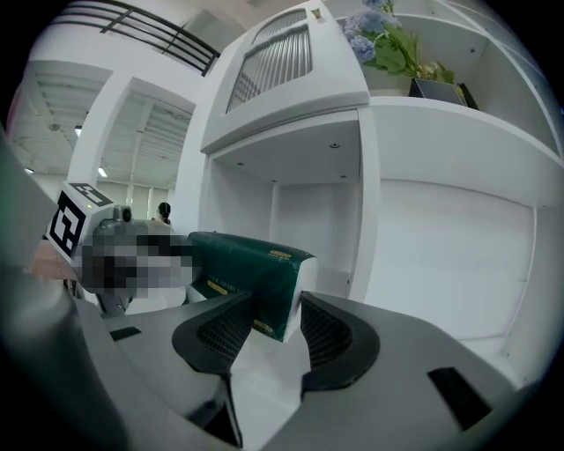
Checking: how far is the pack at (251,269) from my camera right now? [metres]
Measured from the camera, the pack at (251,269) is 0.105 metres away.
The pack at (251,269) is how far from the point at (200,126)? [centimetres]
Taking depth into account, the point at (200,126) and the pack at (251,269) are 133.5 centimetres apart.
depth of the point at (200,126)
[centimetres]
In camera coordinates, the point at (200,126) has a depth of 87.1 centimetres.
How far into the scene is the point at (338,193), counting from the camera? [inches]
The estimated depth of the point at (338,193) from the camera is 13.5 inches.
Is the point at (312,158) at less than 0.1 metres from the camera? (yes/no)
No.
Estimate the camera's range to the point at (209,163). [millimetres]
The depth of the point at (209,163) is 240 millimetres.
